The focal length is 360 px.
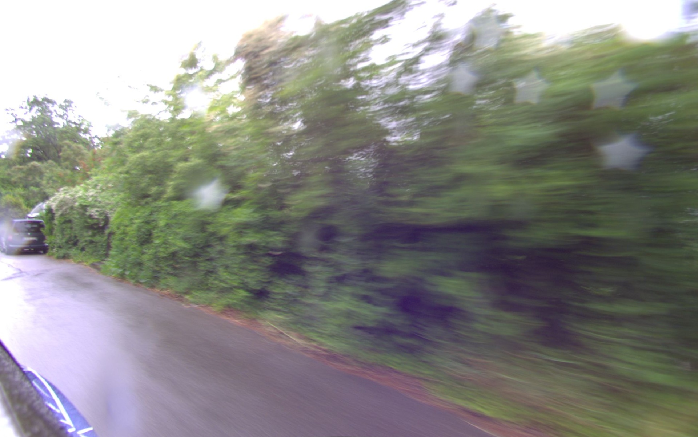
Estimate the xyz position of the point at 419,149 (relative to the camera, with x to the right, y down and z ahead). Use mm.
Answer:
(669, -576, 3182)

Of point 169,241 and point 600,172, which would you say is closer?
point 600,172

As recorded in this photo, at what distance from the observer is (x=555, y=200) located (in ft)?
7.54

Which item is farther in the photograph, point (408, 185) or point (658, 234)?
point (408, 185)

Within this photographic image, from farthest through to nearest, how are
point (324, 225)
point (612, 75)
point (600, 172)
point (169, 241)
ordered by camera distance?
point (169, 241) > point (324, 225) > point (600, 172) > point (612, 75)

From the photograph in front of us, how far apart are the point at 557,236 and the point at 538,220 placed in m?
0.24

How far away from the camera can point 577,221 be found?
2.42 m

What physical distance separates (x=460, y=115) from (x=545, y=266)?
143 cm

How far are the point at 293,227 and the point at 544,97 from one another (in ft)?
10.6

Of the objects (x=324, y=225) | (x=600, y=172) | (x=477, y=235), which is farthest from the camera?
(x=324, y=225)

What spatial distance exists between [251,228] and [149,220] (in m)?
4.23

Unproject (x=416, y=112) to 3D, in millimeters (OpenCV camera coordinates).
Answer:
(534, -745, 2661)

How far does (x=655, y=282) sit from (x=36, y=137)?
280 ft

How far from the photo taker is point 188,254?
684cm

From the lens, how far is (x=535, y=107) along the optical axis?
111 inches

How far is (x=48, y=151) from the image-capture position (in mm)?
69745

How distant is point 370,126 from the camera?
10.1ft

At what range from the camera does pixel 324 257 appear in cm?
508

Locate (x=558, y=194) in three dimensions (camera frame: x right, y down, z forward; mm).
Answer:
(1358, -140, 2286)

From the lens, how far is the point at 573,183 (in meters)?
2.27

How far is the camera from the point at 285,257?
5521 millimetres

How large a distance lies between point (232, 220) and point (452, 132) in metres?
4.15

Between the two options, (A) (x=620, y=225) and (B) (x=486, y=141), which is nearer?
(A) (x=620, y=225)
